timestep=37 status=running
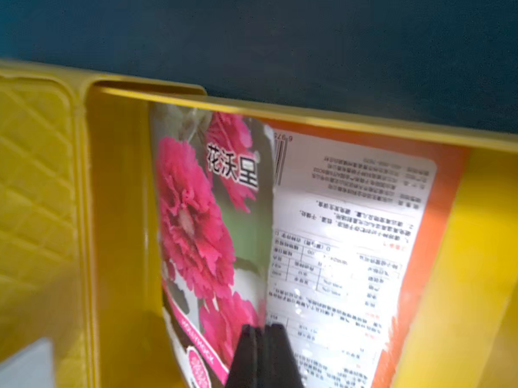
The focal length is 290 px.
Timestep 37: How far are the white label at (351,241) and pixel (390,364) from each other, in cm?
5.7
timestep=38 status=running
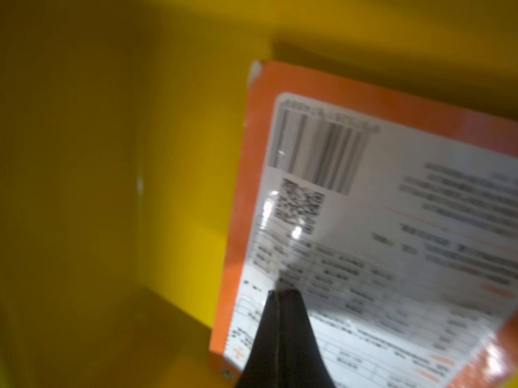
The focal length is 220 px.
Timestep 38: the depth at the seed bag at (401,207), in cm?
6.5
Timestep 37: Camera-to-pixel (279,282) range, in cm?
14.0
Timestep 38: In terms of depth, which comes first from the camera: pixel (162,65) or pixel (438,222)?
pixel (438,222)
